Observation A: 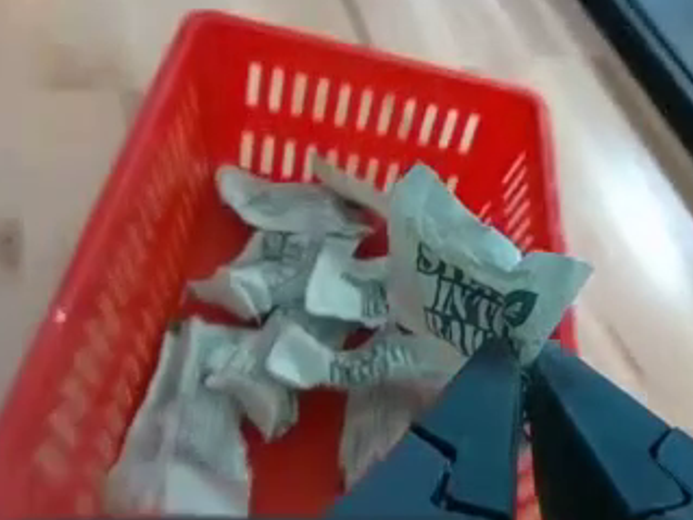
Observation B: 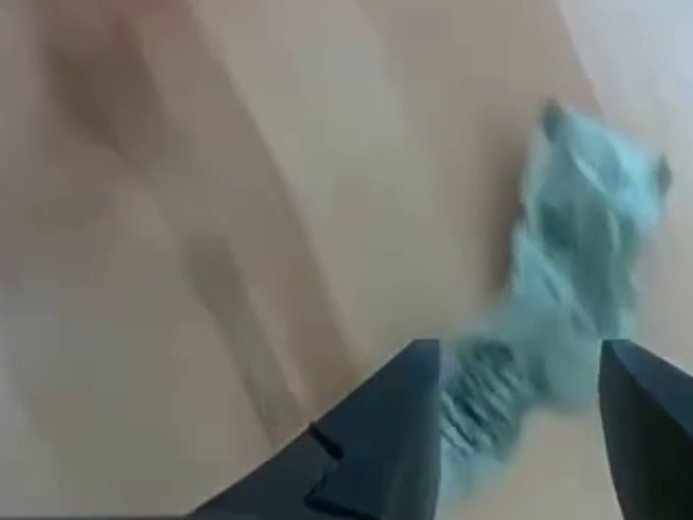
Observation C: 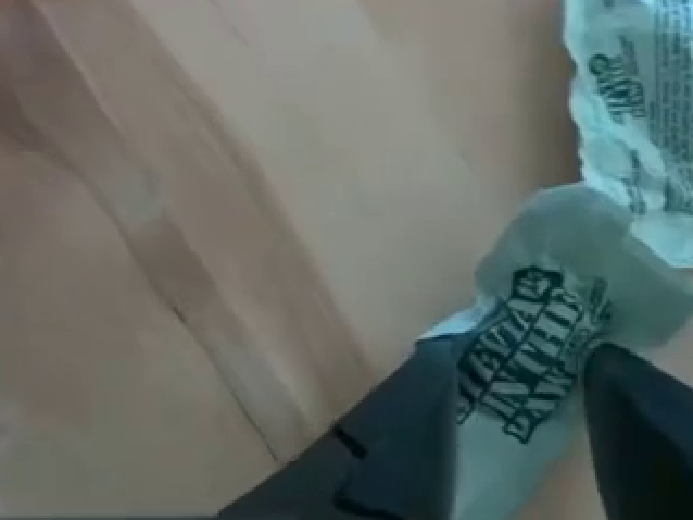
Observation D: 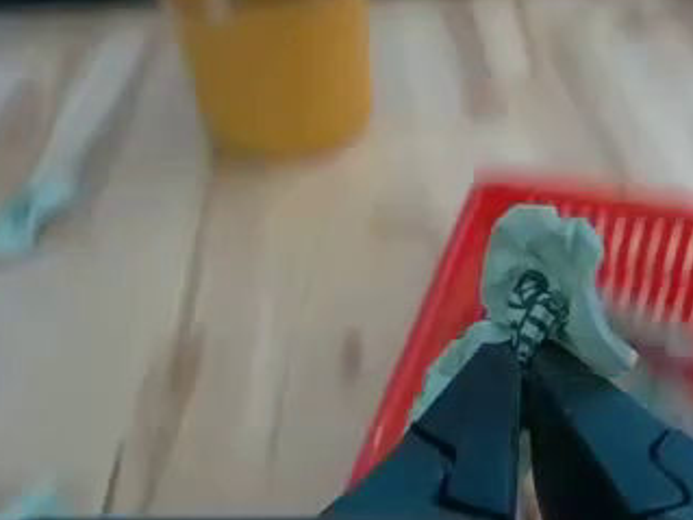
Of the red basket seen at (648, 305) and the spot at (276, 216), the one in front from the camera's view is the red basket seen at (648, 305).
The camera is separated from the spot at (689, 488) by 58 mm.
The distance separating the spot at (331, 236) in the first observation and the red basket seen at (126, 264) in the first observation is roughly 66 mm.
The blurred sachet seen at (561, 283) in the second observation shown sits 142 mm from the camera.
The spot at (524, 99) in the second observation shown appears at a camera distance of 154 mm.
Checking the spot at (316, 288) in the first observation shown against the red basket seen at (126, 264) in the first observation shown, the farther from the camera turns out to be the spot at (316, 288) in the first observation shown.
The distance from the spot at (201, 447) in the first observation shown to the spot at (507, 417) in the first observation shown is 115 mm.
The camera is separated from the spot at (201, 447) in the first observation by 177 mm.
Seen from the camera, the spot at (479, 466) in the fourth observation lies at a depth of 66 mm.
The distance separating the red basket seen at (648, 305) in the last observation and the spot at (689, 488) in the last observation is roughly 227 mm.
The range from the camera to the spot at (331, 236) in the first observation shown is 223 mm.
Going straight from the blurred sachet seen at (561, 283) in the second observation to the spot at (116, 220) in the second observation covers 88 mm.
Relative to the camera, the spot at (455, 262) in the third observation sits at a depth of 110 mm.
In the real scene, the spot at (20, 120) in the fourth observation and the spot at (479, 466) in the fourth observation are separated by 451 mm, point to point.
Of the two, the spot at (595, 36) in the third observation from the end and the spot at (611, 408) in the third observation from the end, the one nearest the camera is the spot at (611, 408) in the third observation from the end.
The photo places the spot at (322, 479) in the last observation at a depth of 247 mm.
